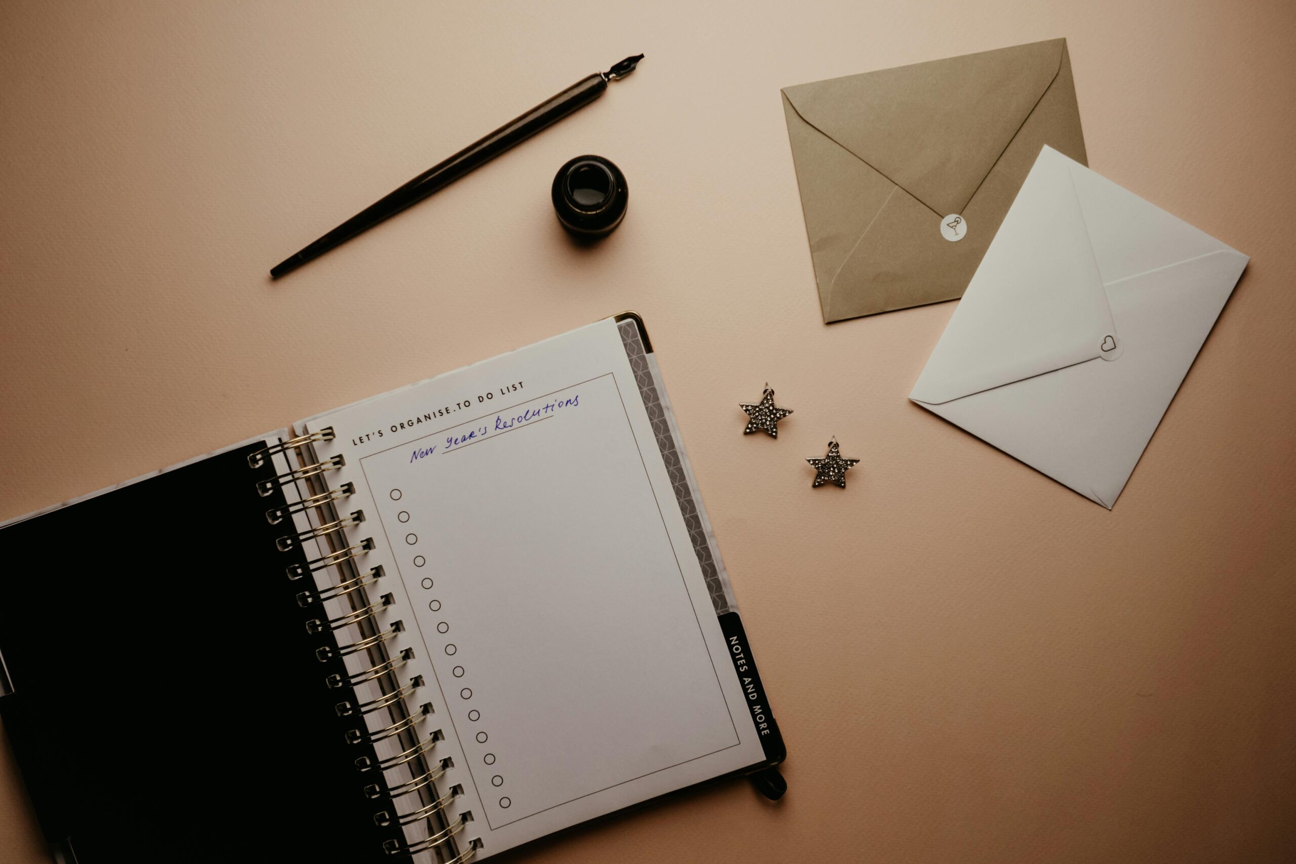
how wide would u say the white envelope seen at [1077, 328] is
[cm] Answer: approx. 13.1 centimetres
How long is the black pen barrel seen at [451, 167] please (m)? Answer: approx. 0.170 metres
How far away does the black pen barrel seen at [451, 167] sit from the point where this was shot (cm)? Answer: approx. 34.2 centimetres
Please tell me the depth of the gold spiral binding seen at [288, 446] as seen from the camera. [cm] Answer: approx. 33.0 centimetres
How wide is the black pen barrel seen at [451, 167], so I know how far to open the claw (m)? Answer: approx. 0.009 metres
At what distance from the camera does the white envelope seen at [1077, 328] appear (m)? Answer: approx. 0.355 metres
